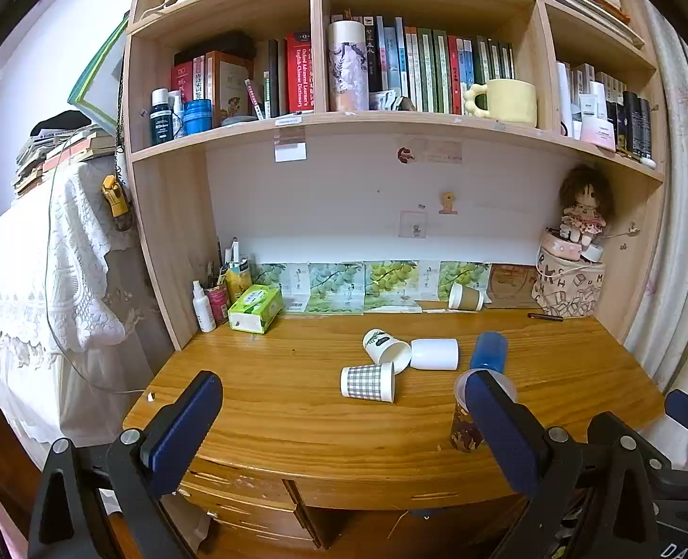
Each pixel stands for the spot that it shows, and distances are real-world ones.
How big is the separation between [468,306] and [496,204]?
0.921 feet

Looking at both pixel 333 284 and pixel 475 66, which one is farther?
pixel 333 284

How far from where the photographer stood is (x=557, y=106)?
0.319 meters

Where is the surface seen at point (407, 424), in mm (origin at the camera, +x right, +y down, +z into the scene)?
(101, 227, 411)

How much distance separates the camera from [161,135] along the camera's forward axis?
44.7 centimetres

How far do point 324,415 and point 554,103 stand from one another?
65.0 centimetres

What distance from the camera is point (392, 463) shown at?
34.6 centimetres

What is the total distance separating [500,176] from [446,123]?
0.386 meters

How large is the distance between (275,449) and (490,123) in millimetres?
584

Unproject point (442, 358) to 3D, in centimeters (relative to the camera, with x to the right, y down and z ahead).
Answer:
(17.9, 14.1, 49.3)

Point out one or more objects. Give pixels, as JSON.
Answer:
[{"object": "upright cup", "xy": [466, 423]}]

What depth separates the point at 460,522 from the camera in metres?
0.701

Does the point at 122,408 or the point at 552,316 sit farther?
the point at 552,316

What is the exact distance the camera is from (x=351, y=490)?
0.369m

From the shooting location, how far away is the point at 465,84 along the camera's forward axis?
443 millimetres

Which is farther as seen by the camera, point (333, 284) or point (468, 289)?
point (333, 284)

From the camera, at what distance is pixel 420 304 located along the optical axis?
0.750m

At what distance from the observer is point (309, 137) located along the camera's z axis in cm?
65.1
